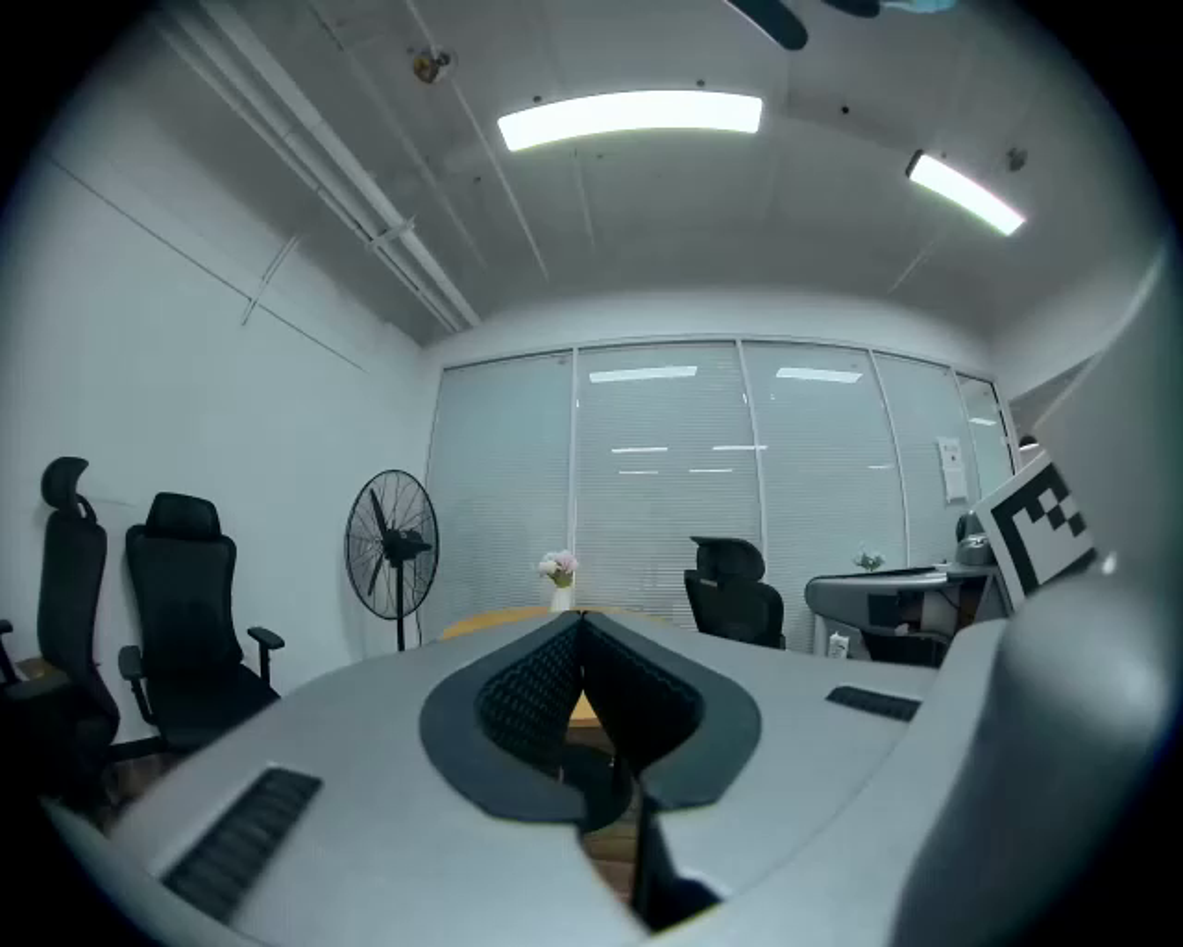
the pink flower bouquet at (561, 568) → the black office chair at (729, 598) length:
629 millimetres
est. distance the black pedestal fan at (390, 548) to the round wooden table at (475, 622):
644 millimetres
